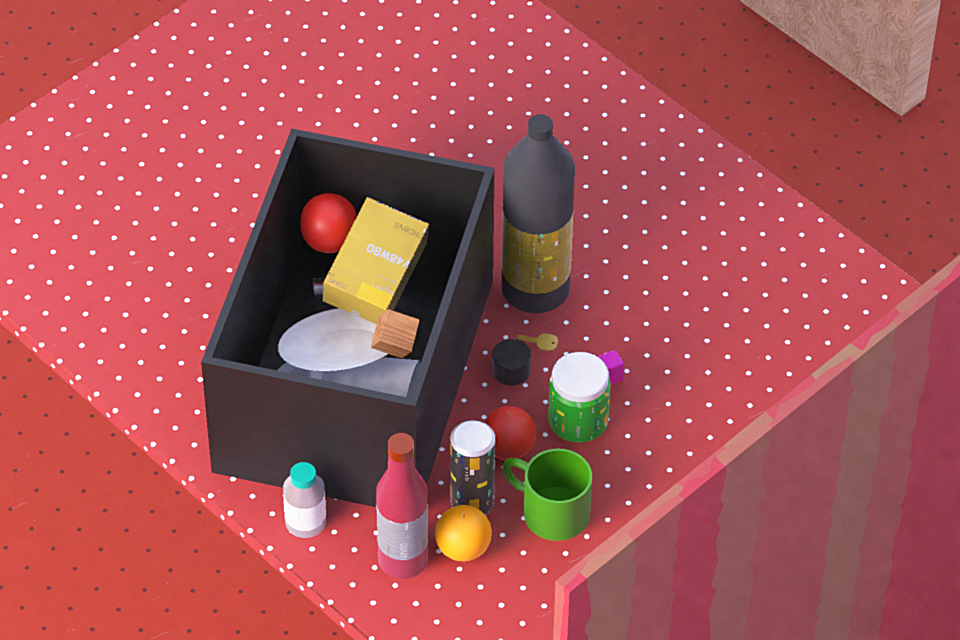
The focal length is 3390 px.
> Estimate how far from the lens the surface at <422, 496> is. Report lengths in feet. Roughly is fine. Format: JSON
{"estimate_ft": 13}
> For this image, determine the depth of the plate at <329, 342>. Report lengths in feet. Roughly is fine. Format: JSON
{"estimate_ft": 14}
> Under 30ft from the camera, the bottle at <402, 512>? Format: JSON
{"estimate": true}
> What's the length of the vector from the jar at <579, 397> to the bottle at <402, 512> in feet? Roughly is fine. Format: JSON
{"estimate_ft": 1}
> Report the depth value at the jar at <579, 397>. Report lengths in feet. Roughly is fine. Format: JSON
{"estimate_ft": 13}
